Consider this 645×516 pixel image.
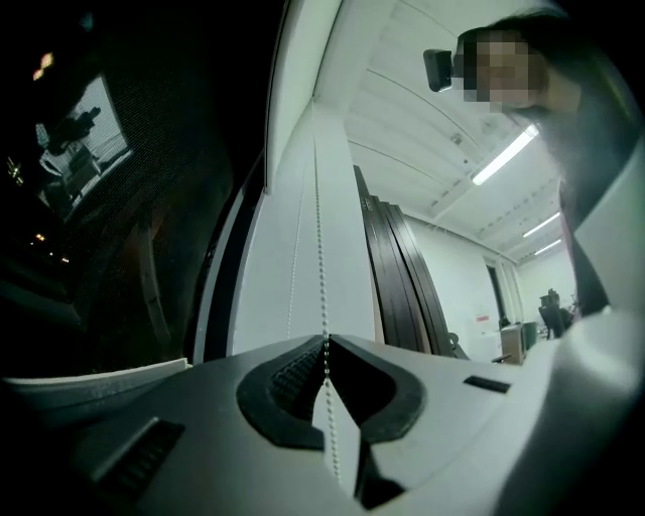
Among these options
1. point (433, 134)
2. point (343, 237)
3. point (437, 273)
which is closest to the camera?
point (343, 237)

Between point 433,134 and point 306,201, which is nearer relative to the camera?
point 306,201

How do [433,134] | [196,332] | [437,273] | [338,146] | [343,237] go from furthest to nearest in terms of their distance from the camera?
[437,273] > [433,134] > [338,146] > [343,237] > [196,332]

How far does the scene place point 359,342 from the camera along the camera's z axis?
8.8 centimetres

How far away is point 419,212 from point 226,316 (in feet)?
8.940

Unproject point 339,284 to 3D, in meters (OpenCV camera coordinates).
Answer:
(0.027, 0.049, 0.288)

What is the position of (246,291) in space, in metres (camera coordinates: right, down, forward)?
(-0.130, 0.054, 0.233)

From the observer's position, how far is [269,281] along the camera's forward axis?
0.252 metres

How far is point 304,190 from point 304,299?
0.267 m

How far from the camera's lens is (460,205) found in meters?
1.931

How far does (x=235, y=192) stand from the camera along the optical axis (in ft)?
0.756

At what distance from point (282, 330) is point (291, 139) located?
0.601m

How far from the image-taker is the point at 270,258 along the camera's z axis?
10.58 inches

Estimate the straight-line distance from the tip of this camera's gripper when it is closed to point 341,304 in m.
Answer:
0.167

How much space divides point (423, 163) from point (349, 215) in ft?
6.368

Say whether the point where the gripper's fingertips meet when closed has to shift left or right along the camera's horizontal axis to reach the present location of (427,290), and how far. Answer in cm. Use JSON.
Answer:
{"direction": "right", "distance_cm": 44.3}

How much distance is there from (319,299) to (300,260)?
8.1 cm

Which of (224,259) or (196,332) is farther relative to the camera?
(224,259)

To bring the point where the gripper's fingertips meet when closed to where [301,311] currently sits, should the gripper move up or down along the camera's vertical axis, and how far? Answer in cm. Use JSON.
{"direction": "down", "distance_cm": 3.6}

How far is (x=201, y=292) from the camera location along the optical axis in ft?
0.518

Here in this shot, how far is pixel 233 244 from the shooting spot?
0.223 m

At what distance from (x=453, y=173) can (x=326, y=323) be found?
2.519 meters

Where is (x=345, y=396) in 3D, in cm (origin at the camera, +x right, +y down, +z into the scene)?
(1.3, 9.1, 8.0)

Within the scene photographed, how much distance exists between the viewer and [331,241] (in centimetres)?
32.3

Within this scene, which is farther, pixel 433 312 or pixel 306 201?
pixel 433 312

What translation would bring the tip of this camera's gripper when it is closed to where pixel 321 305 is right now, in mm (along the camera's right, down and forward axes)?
(-13, 29, 151)

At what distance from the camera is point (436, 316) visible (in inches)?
21.49
